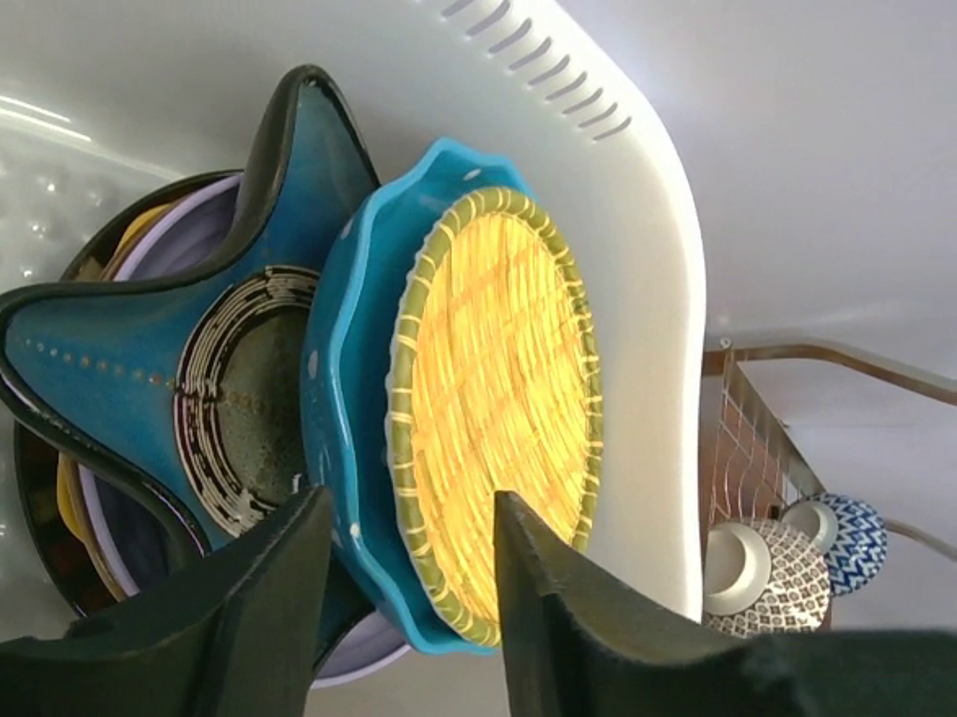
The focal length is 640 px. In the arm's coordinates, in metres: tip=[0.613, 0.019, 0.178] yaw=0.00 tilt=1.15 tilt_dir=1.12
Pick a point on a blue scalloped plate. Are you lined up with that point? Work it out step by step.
Blue scalloped plate: pixel (341, 424)
Where the gripper would land if lowered straight down: (230, 492)
Offset right in the picture ≈ 0.002 m
Offset up in the picture ≈ 0.019 m
Picture right, in the arm's axes = (cos(yaw), sin(yaw)) = (cos(0.00), sin(0.00)) = (1.000, 0.000)
Picture up, in the arm's axes = (-sin(yaw), cos(yaw)) = (0.000, 1.000)
Move = offset right × picture right + offset up × picture up = 0.002 × (1.000, 0.000) + 0.019 × (0.000, 1.000) = (0.002, 0.019) m
New position = tip + move = (0.613, 0.019) + (0.002, 0.019) = (0.615, 0.038) m
Length of the move = √(0.002² + 0.019²) = 0.019 m
Lined up (within 0.02 m)? 0.019 < 0.02, so yes
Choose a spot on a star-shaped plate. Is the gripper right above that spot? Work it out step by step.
Star-shaped plate: pixel (110, 359)
Where the gripper would land if lowered straight down: (230, 492)
Offset right in the picture ≈ -0.046 m
Offset up in the picture ≈ 0.036 m
Picture right, in the arm's axes = (cos(yaw), sin(yaw)) = (cos(0.00), sin(0.00)) = (1.000, 0.000)
Picture up, in the arm's axes = (-sin(yaw), cos(yaw)) = (0.000, 1.000)
Move = offset right × picture right + offset up × picture up = -0.046 × (1.000, 0.000) + 0.036 × (0.000, 1.000) = (-0.046, 0.036) m
New position = tip + move = (0.613, 0.019) + (-0.046, 0.036) = (0.567, 0.055) m
Length of the move = √((-0.046)² + 0.036²) = 0.058 m
Lined up (within 0.02 m)? 0.058 ≥ 0.02, so no
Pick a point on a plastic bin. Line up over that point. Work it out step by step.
Plastic bin: pixel (648, 310)
Where the gripper would land if lowered straight down: (230, 492)
Offset right in the picture ≈ 0.190 m
Offset up in the picture ≈ 0.087 m
Picture right, in the arm's axes = (cos(yaw), sin(yaw)) = (cos(0.00), sin(0.00)) = (1.000, 0.000)
Picture up, in the arm's axes = (-sin(yaw), cos(yaw)) = (0.000, 1.000)
Move = offset right × picture right + offset up × picture up = 0.190 × (1.000, 0.000) + 0.087 × (0.000, 1.000) = (0.190, 0.087) m
New position = tip + move = (0.613, 0.019) + (0.190, 0.087) = (0.803, 0.106) m
Length of the move = √(0.190² + 0.087²) = 0.209 m
Lined up to begin with (within 0.02 m)? 0.209 ≥ 0.02, so no
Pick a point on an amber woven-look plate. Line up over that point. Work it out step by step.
Amber woven-look plate: pixel (501, 391)
Where the gripper would land if lowered straight down: (230, 492)
Offset right in the picture ≈ 0.100 m
Offset up in the picture ≈ 0.039 m
Picture right, in the arm's axes = (cos(yaw), sin(yaw)) = (cos(0.00), sin(0.00)) = (1.000, 0.000)
Picture up, in the arm's axes = (-sin(yaw), cos(yaw)) = (0.000, 1.000)
Move = offset right × picture right + offset up × picture up = 0.100 × (1.000, 0.000) + 0.039 × (0.000, 1.000) = (0.100, 0.039) m
New position = tip + move = (0.613, 0.019) + (0.100, 0.039) = (0.713, 0.058) m
Length of the move = √(0.100² + 0.039²) = 0.107 m
Lined up to begin with (within 0.02 m)? 0.107 ≥ 0.02, so no
